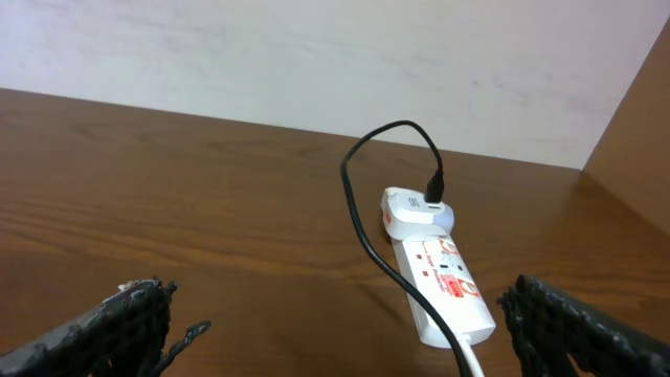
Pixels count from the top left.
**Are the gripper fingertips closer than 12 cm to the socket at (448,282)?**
No.

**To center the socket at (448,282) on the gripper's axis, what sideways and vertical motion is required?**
10.5 cm to the right, 13.7 cm down.

